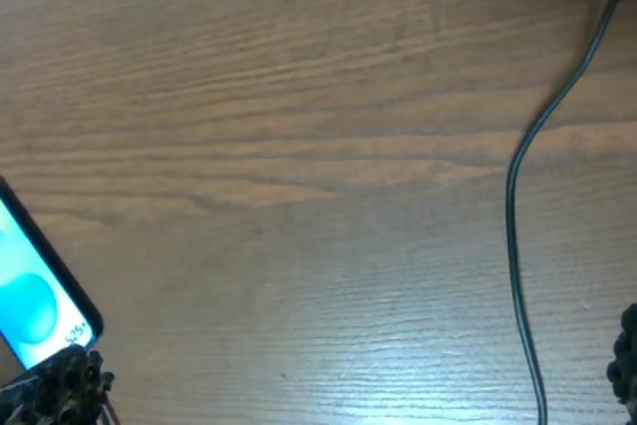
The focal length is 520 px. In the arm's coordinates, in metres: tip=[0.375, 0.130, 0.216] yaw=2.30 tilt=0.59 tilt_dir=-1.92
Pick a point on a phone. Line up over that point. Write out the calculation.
Phone: pixel (24, 285)
Where the gripper would land: (450, 275)
Offset right in the image ≈ -0.315 m
Offset up in the image ≈ -0.018 m
Image right, in the arm's axes = (cos(yaw), sin(yaw)) = (cos(2.30), sin(2.30)) = (-0.666, 0.746)
Image up, in the arm's axes = (-sin(yaw), cos(yaw)) = (-0.746, -0.666)
Move = offset right × image right + offset up × image up = -0.315 × (-0.666, 0.746) + (-0.018) × (-0.746, -0.666) = (0.223, -0.223) m
Target = tip + move = (0.375, 0.130) + (0.223, -0.223) = (0.598, -0.093) m
Length of the move = √(0.223² + (-0.223)²) = 0.315 m
Already lined up (within 0.02 m)? 0.315 ≥ 0.02, so no
